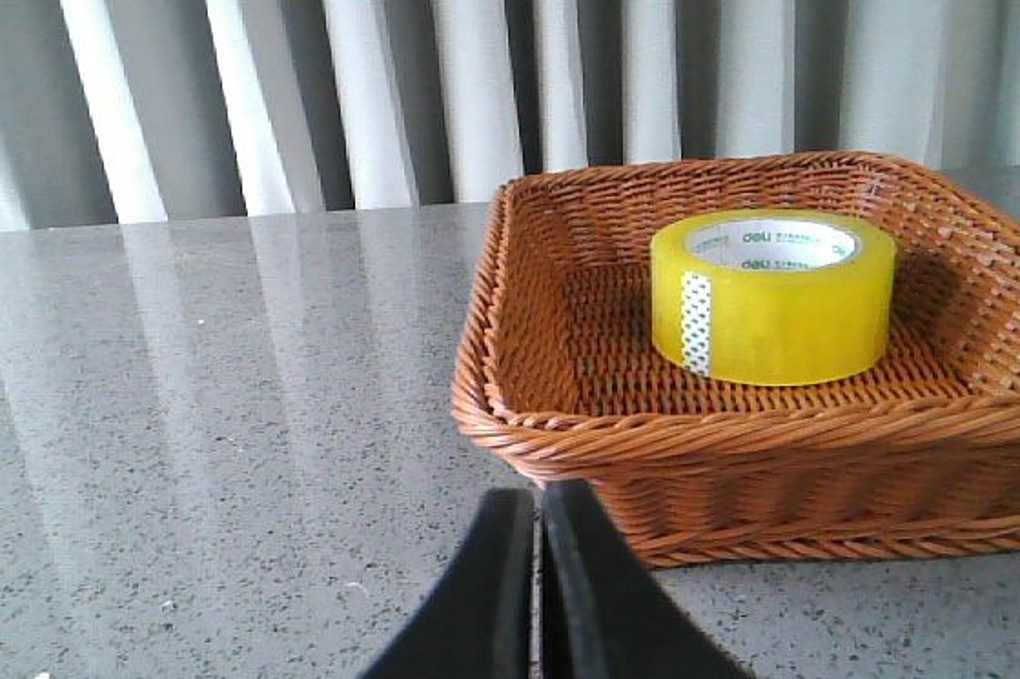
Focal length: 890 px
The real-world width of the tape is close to 108 millimeters.
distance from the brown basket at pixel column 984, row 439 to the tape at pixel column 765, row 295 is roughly 132 millimeters
